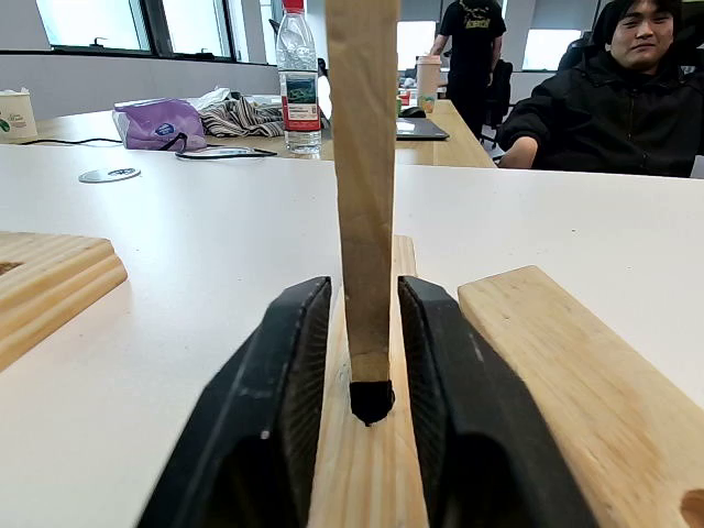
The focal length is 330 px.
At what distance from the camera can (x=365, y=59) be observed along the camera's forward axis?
0.071 m

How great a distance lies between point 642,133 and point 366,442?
1131mm

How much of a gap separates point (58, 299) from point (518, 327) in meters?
0.205

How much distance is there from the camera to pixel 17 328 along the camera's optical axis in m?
0.141

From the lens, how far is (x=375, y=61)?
7.1 cm

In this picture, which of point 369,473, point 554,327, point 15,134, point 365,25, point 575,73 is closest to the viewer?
point 365,25

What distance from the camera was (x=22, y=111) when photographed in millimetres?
659

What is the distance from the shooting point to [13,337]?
139mm

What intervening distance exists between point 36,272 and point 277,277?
10.6 cm

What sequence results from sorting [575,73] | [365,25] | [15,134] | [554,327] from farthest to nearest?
1. [575,73]
2. [15,134]
3. [554,327]
4. [365,25]

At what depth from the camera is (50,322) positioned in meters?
0.152

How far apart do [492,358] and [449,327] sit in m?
0.011

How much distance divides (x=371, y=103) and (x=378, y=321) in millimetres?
55

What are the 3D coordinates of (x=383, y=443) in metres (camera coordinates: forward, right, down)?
(0.098, 0.006, 0.050)

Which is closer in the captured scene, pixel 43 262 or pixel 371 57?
pixel 371 57

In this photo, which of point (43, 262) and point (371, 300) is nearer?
point (371, 300)

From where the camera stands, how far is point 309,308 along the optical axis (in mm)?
82

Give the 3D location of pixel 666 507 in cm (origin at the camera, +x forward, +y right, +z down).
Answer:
(7.5, 7.0, 5.4)

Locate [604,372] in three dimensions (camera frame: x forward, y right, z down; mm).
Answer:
(109, 79, 33)

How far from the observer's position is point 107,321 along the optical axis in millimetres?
156

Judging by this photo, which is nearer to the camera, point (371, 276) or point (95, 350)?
point (371, 276)

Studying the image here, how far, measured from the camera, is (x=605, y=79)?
0.898 m
